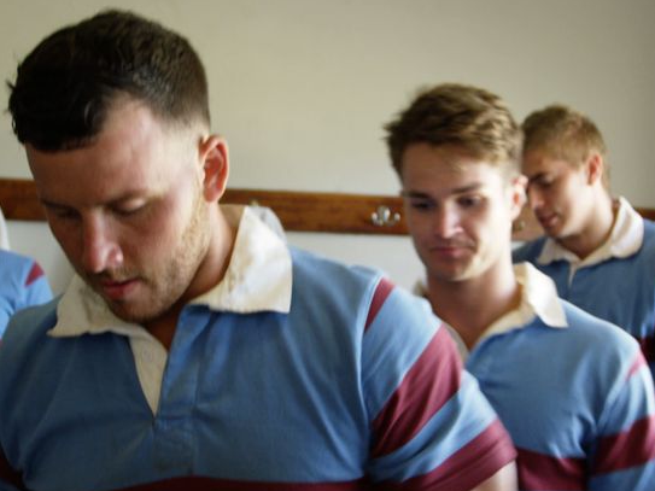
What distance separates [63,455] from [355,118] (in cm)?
212

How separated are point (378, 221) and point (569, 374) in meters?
1.61

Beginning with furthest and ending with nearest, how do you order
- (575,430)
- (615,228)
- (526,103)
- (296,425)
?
(526,103) > (615,228) > (575,430) > (296,425)

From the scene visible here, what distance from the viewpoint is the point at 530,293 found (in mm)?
1501

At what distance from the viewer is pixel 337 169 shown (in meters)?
2.96

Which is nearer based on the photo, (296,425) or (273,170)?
(296,425)

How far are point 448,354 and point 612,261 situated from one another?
3.86 feet

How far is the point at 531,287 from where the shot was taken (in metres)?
1.52

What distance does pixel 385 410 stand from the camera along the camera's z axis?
3.07 ft

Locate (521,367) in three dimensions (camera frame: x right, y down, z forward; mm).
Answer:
(295, 185, 1407)

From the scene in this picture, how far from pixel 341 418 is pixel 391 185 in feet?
6.92

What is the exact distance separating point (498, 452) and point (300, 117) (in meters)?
2.09

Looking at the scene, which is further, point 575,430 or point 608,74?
point 608,74

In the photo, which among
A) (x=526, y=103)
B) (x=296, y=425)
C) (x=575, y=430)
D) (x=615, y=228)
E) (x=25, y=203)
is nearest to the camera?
(x=296, y=425)

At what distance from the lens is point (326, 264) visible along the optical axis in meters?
1.05

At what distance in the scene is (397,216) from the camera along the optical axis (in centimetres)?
297

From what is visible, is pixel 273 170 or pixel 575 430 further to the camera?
pixel 273 170

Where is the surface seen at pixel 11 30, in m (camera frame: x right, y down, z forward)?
(-0.92, -0.62, 2.73)

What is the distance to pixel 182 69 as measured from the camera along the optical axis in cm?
101

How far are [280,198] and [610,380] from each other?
5.37 ft

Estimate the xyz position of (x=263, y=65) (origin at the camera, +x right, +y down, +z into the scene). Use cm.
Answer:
(-20, -56, 293)

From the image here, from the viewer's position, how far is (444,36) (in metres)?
3.12

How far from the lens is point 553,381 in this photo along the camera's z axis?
137cm
